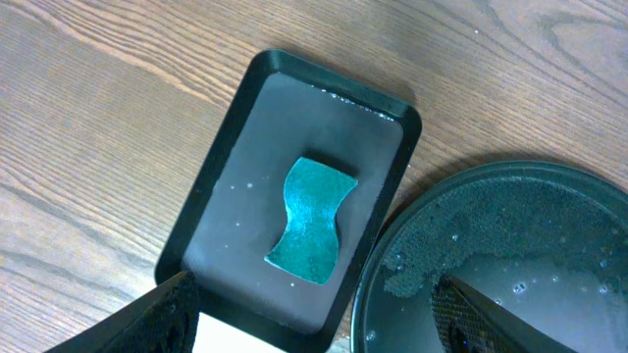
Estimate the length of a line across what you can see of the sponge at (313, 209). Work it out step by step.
Actual size ≈ 11.5 cm
Opposite edges: (296, 276), (325, 165)
Size in the image = √((325 - 296)² + (276 - 165)²) = 115 px
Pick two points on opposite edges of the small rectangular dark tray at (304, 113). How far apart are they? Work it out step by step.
Actual size ≈ 27.8 cm
Opposite edges: (234, 326), (343, 77)
Size in the image = √((343 - 234)² + (326 - 77)²) = 272 px
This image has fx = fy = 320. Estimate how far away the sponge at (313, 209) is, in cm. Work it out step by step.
Depth = focal length × actual size / size in the image = 320 × 11.5 / 115 = 32.0 cm
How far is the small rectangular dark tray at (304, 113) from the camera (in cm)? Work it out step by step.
Depth = focal length × actual size / size in the image = 320 × 27.8 / 272 = 32.7 cm
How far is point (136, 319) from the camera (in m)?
0.065
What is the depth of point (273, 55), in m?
0.345
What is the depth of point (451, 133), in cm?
36.0
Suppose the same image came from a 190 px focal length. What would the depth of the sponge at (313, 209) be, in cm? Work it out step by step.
Depth = focal length × actual size / size in the image = 190 × 11.5 / 115 = 19.0 cm
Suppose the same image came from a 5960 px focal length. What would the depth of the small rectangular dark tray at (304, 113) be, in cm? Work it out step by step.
Depth = focal length × actual size / size in the image = 5960 × 27.8 / 272 = 609.1 cm
